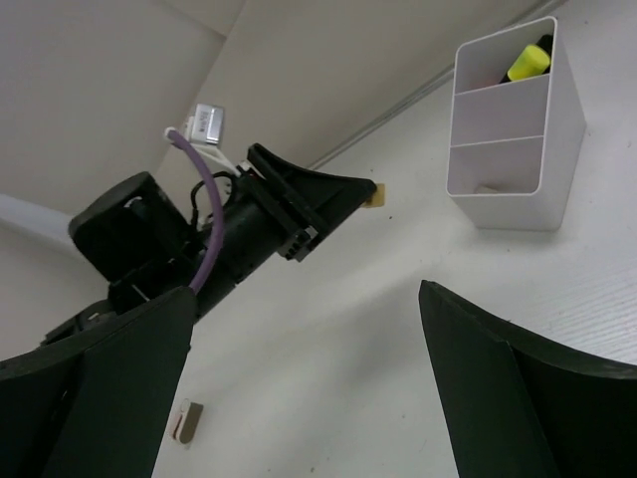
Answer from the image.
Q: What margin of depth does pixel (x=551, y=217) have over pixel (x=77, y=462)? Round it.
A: Roughly 12 inches.
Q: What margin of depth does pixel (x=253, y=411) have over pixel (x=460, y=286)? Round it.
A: Roughly 5 inches.
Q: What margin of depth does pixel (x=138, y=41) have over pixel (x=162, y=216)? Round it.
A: Roughly 12 inches.
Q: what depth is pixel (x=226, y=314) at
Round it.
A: Depth: 28 inches.
